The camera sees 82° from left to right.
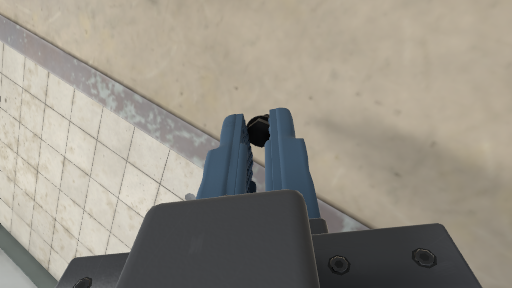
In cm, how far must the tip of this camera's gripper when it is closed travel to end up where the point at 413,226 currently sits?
9.8

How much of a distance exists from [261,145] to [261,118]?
0.051ft

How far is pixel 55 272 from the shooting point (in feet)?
7.539

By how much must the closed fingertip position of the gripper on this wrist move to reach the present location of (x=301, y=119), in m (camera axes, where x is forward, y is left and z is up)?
(0.117, -0.040, 0.017)

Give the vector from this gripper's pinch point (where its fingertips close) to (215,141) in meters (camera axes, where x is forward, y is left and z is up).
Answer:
(0.164, 0.046, -0.003)

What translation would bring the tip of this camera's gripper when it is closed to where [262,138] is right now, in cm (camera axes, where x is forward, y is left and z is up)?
(-0.3, -0.1, -0.3)

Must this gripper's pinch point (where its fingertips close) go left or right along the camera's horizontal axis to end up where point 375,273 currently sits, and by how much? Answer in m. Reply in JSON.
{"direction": "right", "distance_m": 0.023}

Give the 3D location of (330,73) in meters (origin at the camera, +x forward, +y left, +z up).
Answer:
(0.256, -0.064, 0.061)

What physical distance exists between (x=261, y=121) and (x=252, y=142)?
0.012 meters

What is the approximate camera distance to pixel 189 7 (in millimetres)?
308

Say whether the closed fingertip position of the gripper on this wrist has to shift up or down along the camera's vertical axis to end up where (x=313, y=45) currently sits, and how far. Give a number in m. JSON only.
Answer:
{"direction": "up", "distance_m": 0.080}

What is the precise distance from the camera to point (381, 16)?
0.232 meters

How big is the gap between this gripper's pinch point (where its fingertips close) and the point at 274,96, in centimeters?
13.2

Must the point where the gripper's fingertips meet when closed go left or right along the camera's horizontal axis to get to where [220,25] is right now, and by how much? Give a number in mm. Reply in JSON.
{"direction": "left", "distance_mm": 38}

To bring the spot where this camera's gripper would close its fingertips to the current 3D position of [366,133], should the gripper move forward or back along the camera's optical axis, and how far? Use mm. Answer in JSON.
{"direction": "forward", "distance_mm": 93}

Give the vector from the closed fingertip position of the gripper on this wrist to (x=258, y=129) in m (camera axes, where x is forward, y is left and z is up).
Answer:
(-0.004, 0.001, 0.002)

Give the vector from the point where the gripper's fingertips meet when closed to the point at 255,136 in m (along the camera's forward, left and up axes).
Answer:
(-0.003, 0.003, -0.002)

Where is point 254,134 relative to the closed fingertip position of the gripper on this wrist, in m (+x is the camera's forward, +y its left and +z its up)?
(-0.003, 0.003, -0.001)

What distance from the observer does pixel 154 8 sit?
329mm
